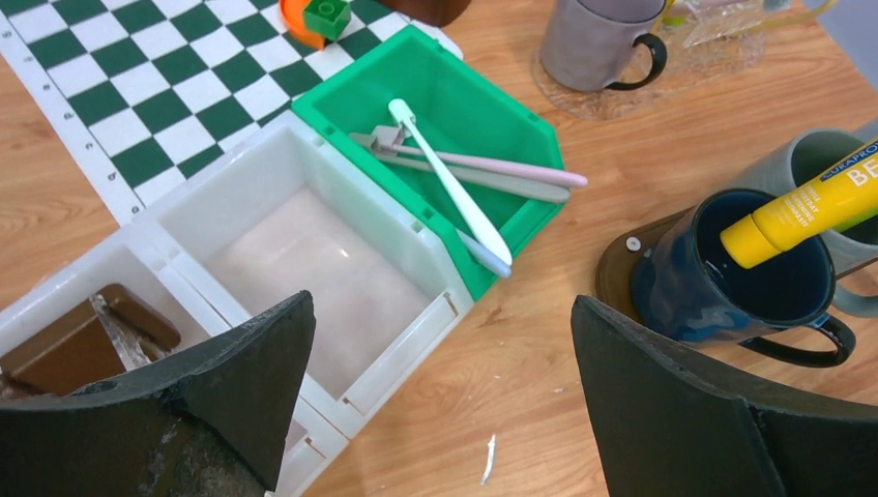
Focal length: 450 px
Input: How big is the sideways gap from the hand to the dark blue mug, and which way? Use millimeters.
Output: 152 right
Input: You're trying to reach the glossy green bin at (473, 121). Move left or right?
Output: right
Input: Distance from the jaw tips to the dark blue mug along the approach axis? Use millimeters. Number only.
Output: 59
